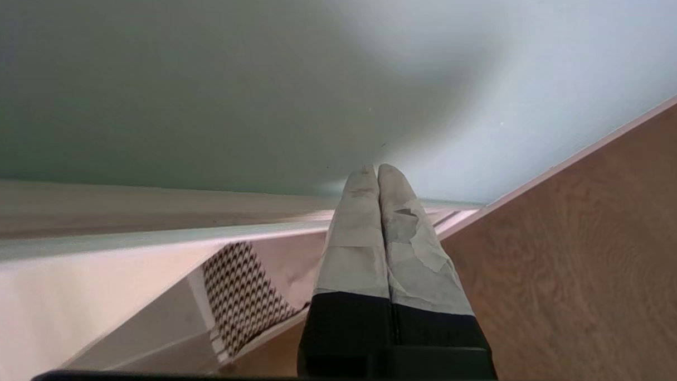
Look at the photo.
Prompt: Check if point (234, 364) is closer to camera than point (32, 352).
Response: No

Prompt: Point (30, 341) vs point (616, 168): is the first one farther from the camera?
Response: No

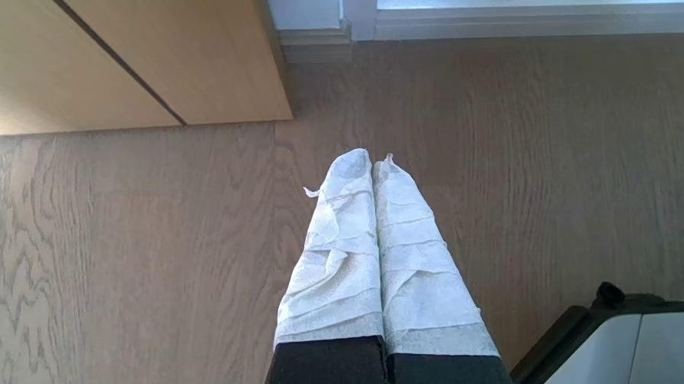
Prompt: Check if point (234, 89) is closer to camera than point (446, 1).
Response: Yes

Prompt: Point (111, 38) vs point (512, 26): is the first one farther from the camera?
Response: No

